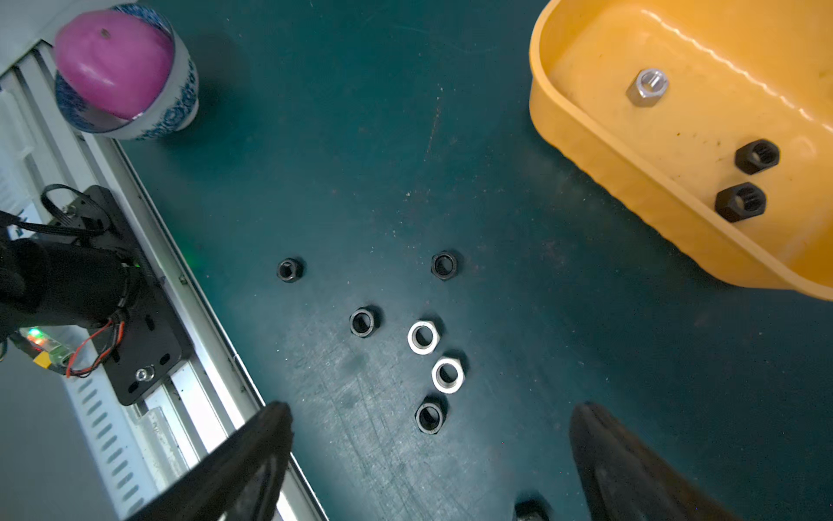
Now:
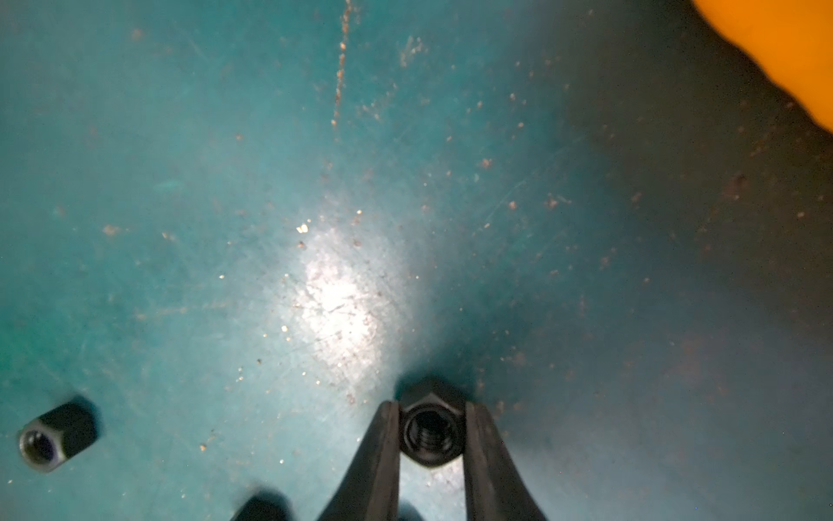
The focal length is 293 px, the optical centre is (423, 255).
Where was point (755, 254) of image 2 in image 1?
[570, 212]
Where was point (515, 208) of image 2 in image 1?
[485, 191]
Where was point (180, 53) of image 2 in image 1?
[375, 136]
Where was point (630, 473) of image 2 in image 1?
[528, 296]
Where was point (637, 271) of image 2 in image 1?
[529, 216]
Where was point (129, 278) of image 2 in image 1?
[337, 208]
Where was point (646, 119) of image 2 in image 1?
[530, 166]
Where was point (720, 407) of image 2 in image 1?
[562, 269]
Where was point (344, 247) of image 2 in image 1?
[422, 201]
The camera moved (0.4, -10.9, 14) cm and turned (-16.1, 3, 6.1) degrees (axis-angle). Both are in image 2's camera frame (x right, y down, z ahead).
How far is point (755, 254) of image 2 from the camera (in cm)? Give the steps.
Match in image 1: (570, 212)
Lens distortion: small
Corrected for the turn = (570, 212) rotated by (16.1, -3, -6.1) degrees = (554, 108)
Shift in x = 554 − 755 = -201 px
Pixels from centre = 554 − 423 = 131 px
Depth = (focal length × move right − pixels from centre × move ahead) / shift = (293 × 0.4 − 131 × 14) / (-201) = (117.2 − 1834) / (-201) = -1716.8 / (-201) = 8.5 cm
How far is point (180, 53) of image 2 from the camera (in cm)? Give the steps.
Match in image 1: (375, 136)
Lens distortion: small, but non-square pixels can throw off triangulation
Depth ≈ 9.2 cm
